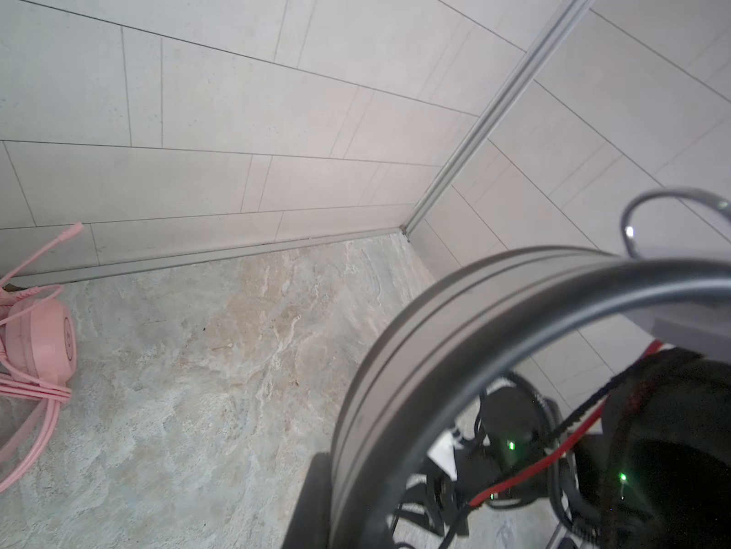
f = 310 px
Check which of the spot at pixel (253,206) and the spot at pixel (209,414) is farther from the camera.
The spot at pixel (253,206).

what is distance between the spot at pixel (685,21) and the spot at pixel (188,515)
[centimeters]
99.4 centimeters.

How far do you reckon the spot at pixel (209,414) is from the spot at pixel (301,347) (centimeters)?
18.5 centimeters.

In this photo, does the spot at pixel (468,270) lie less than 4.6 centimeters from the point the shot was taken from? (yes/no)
No.

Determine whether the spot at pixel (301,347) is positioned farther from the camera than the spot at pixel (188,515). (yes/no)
Yes.

